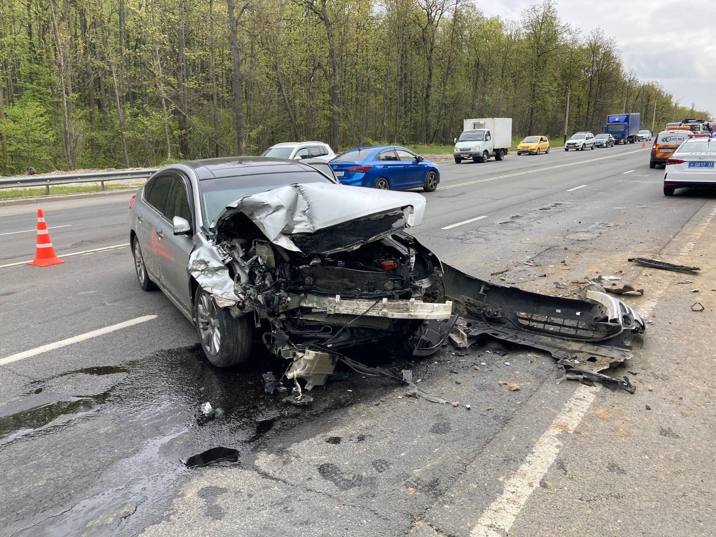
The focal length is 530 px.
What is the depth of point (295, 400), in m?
3.967
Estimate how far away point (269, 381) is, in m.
4.152
